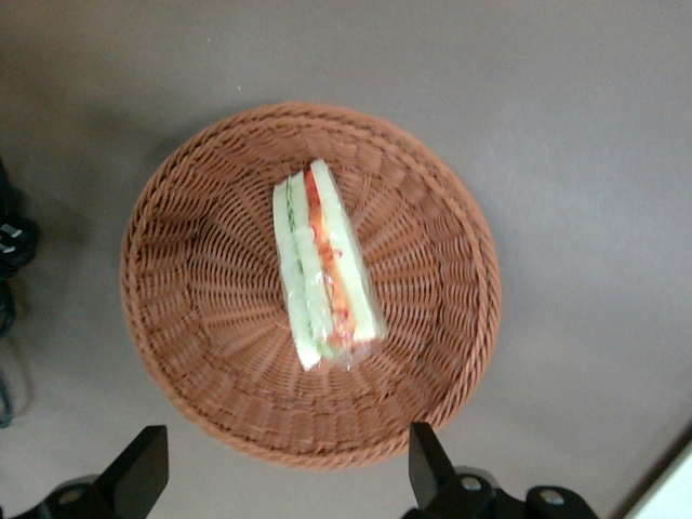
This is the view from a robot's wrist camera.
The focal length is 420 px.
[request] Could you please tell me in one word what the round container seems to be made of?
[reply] Wicker
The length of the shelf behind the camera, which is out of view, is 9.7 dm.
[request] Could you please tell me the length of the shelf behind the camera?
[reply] The shelf behind the camera is 9.7 dm long.
[request] Is the basket at column 174, row 216 in excess of 800 millimeters from the lens? Reply YES or NO.
[reply] NO
[request] Nearer to camera: the sandwich at column 325, row 263, or the spot at column 669, row 420?
[reply] the sandwich at column 325, row 263
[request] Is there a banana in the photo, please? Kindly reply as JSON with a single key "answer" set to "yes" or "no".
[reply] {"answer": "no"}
[request] Distance of the spot at column 104, row 277 from the lens? Answer in millimetres.
[reply] 387 millimeters
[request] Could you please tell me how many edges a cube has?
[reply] A cube has 12 edges.
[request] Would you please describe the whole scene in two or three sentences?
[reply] A round, woven brown basket sits on a plain grey surface, with a wrapped sandwich with pale and reddish layers lying inside it. Two black gripper fingers reach in from the bottom edge, and part of a dark object with a cord-like piece is visible at the left.
